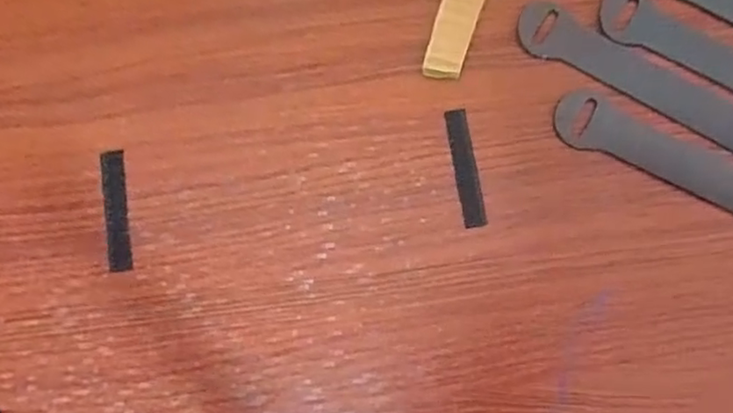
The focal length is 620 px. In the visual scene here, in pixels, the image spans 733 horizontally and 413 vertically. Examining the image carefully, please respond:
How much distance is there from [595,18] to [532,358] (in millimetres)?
158

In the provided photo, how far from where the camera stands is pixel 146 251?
280 mm

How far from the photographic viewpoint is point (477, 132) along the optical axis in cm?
27.9

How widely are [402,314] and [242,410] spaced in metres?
0.08

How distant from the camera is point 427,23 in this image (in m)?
0.29

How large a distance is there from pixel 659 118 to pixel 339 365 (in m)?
0.18

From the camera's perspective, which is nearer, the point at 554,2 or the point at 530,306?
the point at 530,306

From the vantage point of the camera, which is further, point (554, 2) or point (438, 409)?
point (554, 2)

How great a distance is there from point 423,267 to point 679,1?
17.4 cm

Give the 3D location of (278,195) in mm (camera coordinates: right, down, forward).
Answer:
(-38, -4, 283)

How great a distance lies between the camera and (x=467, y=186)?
10.75 inches

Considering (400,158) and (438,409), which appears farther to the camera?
(400,158)

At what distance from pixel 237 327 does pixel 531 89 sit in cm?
16.7

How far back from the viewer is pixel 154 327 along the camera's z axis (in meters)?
0.27

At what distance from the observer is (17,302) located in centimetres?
28.0

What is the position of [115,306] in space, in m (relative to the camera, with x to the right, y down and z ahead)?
(-0.107, 0.044, 0.277)

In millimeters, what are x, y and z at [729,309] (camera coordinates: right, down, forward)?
(154, 44, 247)

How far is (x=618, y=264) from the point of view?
25.6 cm

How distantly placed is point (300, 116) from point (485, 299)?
0.12 meters

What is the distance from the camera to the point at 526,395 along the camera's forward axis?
0.24 meters

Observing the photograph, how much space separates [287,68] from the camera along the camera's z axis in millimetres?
298
